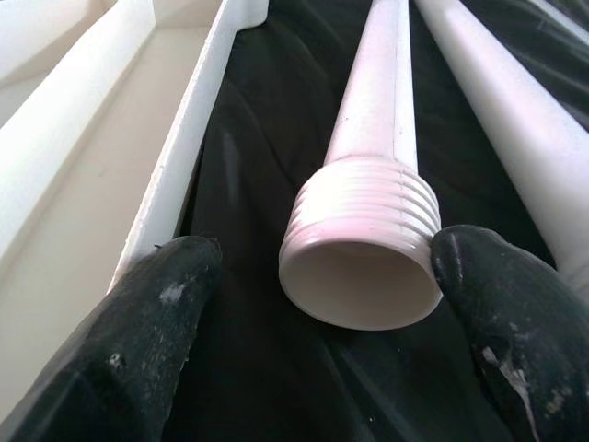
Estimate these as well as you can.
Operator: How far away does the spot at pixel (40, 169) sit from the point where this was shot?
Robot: 151 mm
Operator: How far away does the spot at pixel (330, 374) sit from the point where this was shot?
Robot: 106 mm
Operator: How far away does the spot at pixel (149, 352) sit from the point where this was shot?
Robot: 63 mm
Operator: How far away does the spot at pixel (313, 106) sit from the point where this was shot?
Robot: 196 mm
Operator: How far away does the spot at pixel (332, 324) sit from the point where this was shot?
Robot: 105 mm
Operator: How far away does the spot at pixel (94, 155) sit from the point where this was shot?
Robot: 175 mm
